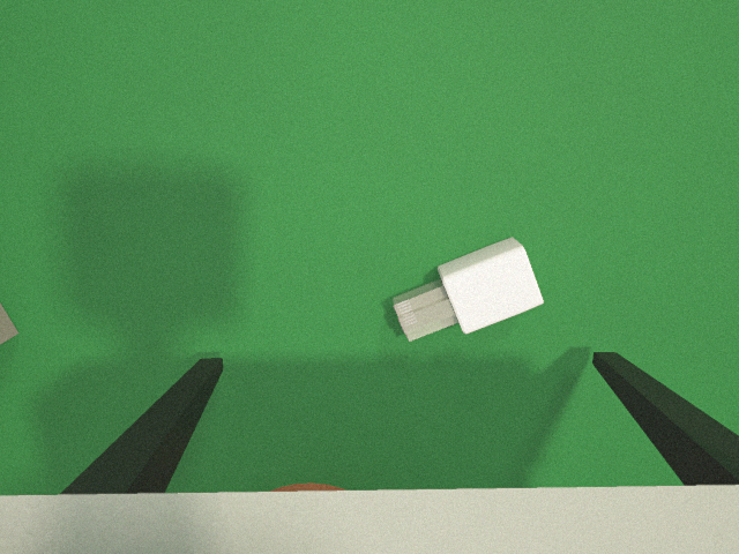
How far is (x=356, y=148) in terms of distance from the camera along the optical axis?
146 mm

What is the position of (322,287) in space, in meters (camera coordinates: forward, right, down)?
(0.158, -0.014, 0.003)

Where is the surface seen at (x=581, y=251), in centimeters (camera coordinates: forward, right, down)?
(15.4, 6.0, -0.7)

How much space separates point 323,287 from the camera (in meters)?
0.158

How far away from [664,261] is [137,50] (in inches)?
6.11

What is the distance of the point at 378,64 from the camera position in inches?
5.52

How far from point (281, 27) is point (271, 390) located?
0.104 metres

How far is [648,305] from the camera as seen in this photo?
0.158 meters

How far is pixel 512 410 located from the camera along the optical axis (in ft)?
0.552

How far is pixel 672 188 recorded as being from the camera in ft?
0.487

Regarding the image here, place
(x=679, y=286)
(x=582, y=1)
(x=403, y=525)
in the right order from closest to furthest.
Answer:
(x=403, y=525) → (x=582, y=1) → (x=679, y=286)

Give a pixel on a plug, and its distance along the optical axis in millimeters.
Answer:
(471, 292), 143 millimeters

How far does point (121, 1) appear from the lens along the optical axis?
0.137m

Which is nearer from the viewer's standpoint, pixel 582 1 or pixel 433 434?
pixel 582 1

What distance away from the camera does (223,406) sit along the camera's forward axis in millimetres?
169

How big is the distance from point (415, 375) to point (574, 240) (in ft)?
0.201

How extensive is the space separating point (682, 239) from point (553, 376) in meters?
0.054

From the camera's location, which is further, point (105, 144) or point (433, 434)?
point (433, 434)
